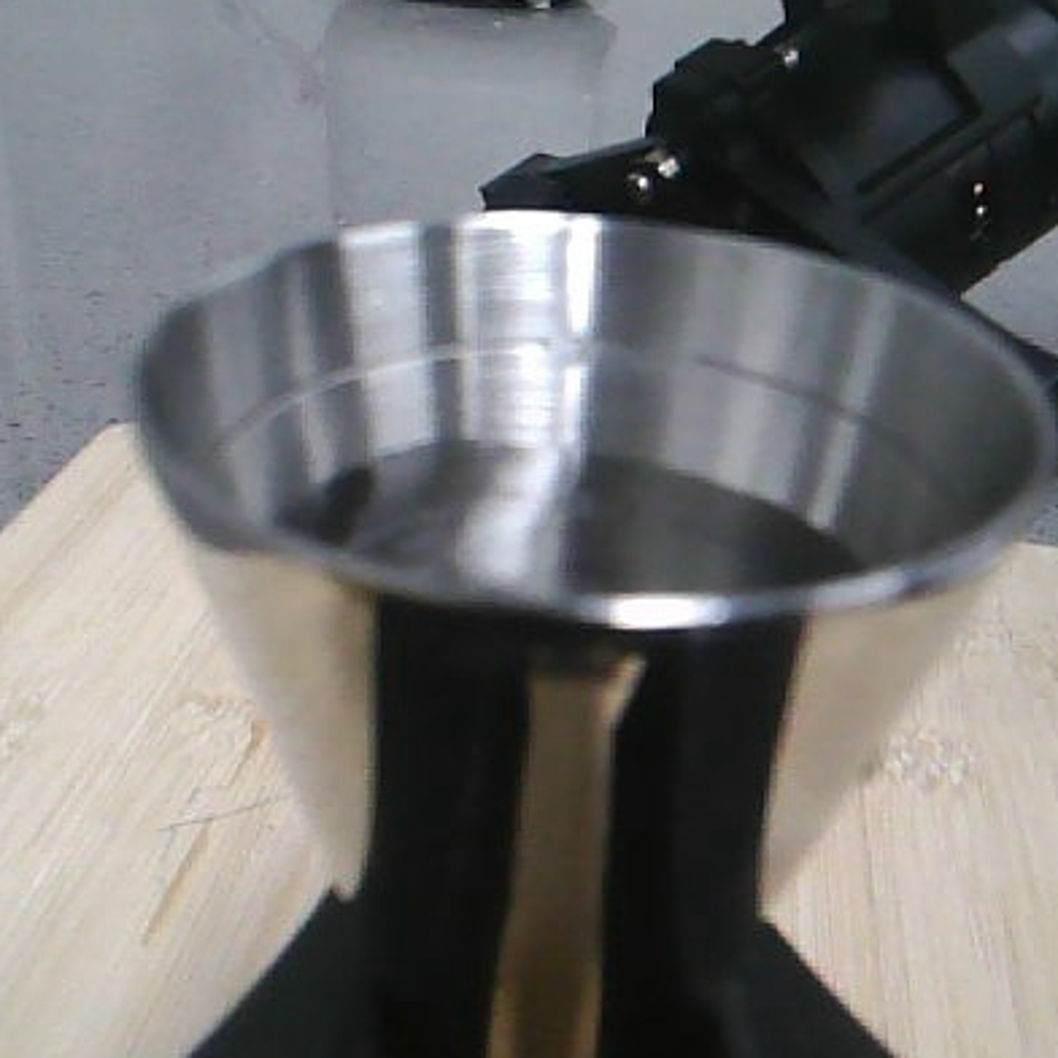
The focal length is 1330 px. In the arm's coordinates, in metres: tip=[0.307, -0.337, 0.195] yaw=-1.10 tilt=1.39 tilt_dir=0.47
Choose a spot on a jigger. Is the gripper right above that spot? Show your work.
Jigger: pixel (595, 524)
Spot straight below the gripper: (534, 915)
Gap right in the image ≈ 0.003 m
Gap up in the image ≈ -0.008 m, ignoring height (the point only appears above the landing spot because of the viewpoint)
Image right, in the arm's axes = (cos(yaw), sin(yaw)) = (cos(-1.10), sin(-1.10)) = (0.454, -0.891)
Image up, in the arm's axes = (-sin(yaw), cos(yaw)) = (0.891, 0.454)
Move = gap right × image right + gap up × image up = 0.003 × (0.454, -0.891) + (-0.008) × (0.891, 0.454) = (-0.006, -0.006) m
Goal = tip + move = (0.307, -0.337) + (-0.006, -0.006) = (0.301, -0.343) m
Distance to move = √((-0.006)² + (-0.006)²) = 0.008 m
Lined up (within 0.02 m)? 0.008 < 0.02, so yes
